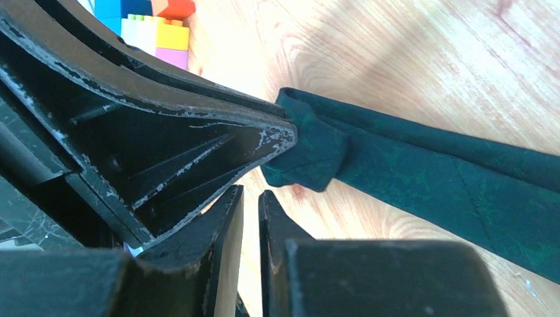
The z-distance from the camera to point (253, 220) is 10 in.
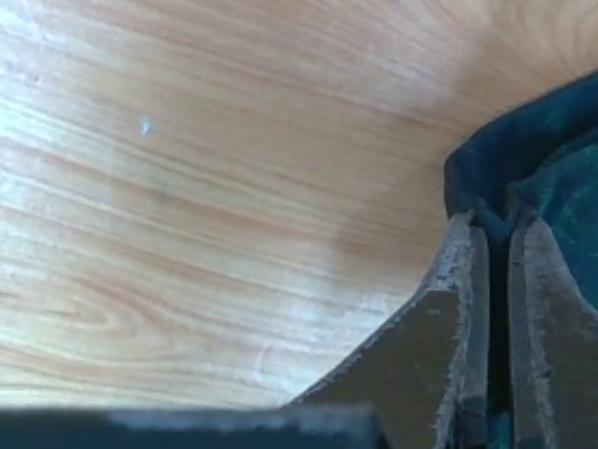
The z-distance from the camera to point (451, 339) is 4 in.
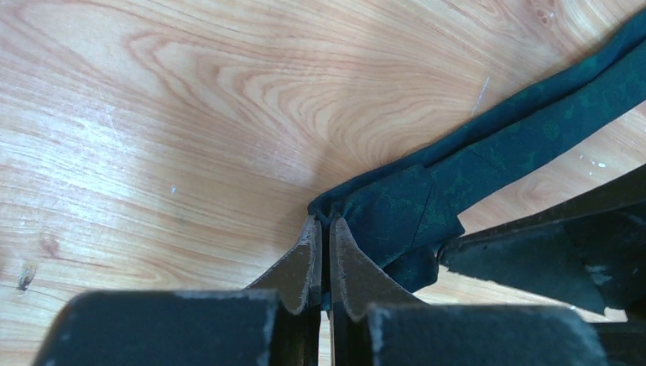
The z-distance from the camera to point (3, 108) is 5 in.
